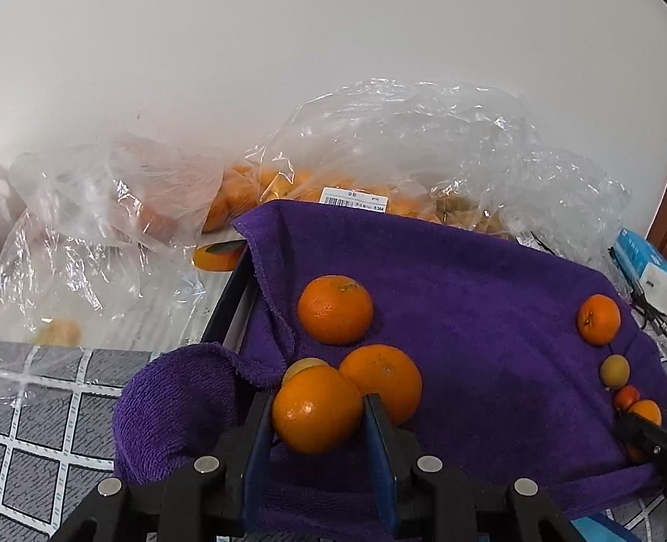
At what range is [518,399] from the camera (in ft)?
0.520

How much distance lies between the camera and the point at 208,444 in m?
0.098

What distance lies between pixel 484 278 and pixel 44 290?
1.071 ft

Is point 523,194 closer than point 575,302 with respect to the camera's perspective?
No

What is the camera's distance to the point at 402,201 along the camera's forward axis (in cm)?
28.5

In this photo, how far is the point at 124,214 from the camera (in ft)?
0.624

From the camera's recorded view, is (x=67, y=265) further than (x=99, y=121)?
No

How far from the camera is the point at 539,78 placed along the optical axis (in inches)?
11.75

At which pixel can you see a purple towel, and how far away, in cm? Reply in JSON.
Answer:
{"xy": [481, 311], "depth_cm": 21.9}

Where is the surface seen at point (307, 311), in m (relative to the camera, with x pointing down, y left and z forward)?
(0.021, 0.013, 0.167)

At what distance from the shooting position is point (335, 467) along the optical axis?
0.390 ft

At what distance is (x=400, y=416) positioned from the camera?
0.421 feet

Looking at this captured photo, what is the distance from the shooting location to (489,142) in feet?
1.035

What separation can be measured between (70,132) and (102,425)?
1.262 feet

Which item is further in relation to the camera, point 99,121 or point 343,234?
point 99,121

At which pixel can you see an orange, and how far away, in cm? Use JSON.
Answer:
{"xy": [316, 412], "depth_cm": 9.7}

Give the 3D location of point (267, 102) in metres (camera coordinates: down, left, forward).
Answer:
(-0.184, 0.068, 0.317)

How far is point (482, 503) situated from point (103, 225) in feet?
0.812

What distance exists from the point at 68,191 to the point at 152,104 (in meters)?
0.173
